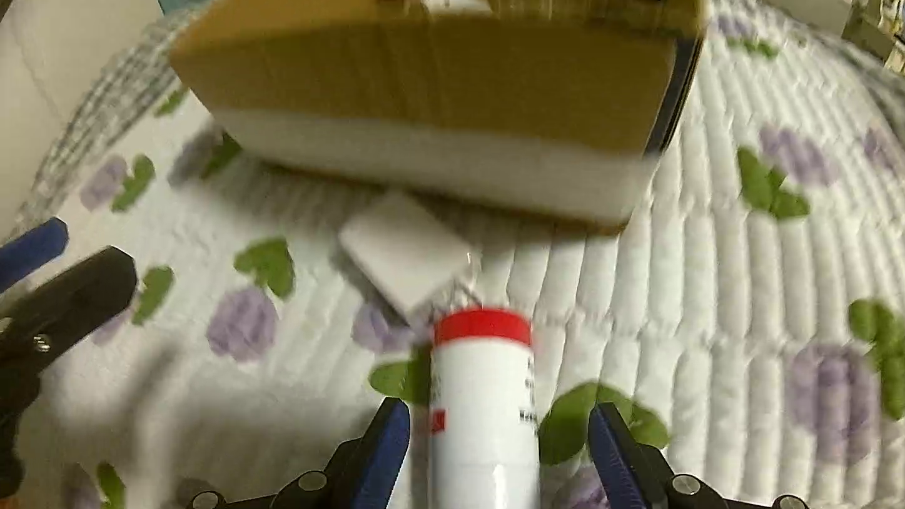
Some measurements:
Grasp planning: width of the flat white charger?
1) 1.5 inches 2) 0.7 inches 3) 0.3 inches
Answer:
1
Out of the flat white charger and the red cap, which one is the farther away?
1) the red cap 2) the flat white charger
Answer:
2
